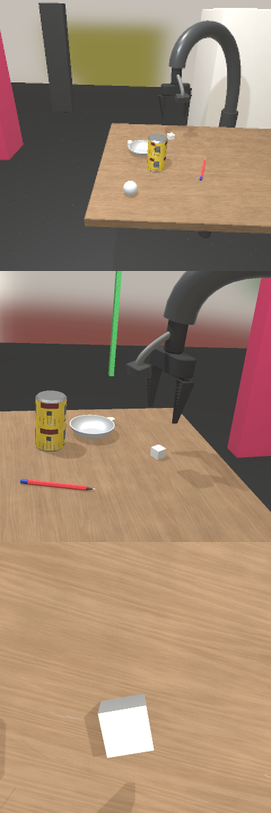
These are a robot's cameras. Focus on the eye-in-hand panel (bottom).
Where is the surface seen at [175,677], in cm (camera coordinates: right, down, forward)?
(2.1, 0.0, 20.3)

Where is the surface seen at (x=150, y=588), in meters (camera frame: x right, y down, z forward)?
(0.008, -0.045, 0.192)

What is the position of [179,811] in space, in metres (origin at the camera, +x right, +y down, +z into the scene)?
(0.026, 0.080, 0.222)

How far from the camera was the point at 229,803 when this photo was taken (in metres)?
0.221

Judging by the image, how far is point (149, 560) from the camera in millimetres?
189

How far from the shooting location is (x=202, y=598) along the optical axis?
19.3cm

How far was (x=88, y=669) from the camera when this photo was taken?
20.1 centimetres

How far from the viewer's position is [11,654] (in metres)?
0.198

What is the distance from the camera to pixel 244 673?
20.3cm

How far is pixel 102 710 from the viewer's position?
18.7 centimetres

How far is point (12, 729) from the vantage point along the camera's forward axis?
208 mm

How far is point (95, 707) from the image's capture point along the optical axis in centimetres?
20.6
